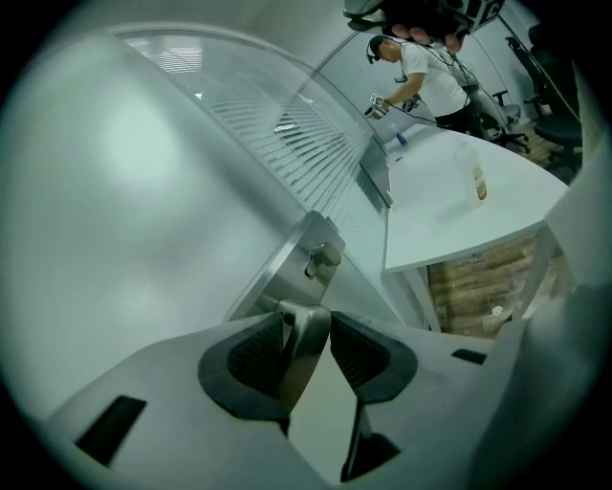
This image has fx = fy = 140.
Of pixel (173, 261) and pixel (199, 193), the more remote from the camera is pixel (199, 193).
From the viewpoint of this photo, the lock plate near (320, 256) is 13.8 centimetres away.
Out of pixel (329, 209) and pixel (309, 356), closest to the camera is pixel (309, 356).
